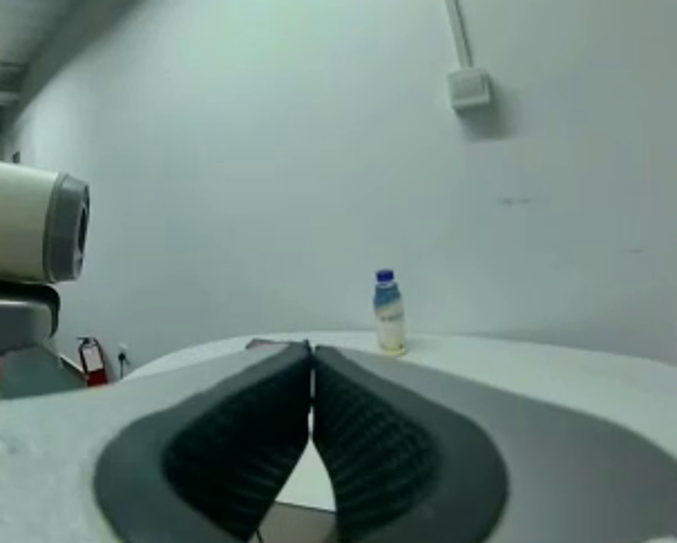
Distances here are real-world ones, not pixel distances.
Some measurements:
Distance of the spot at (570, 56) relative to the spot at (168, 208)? 1420 mm
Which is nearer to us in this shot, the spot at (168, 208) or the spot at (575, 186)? the spot at (575, 186)
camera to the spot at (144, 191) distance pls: 1309 mm
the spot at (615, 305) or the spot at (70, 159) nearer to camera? the spot at (615, 305)
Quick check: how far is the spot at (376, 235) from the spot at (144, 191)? 1062 mm
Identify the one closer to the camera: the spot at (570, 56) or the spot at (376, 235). the spot at (570, 56)
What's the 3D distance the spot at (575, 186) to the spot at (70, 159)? 2408 mm
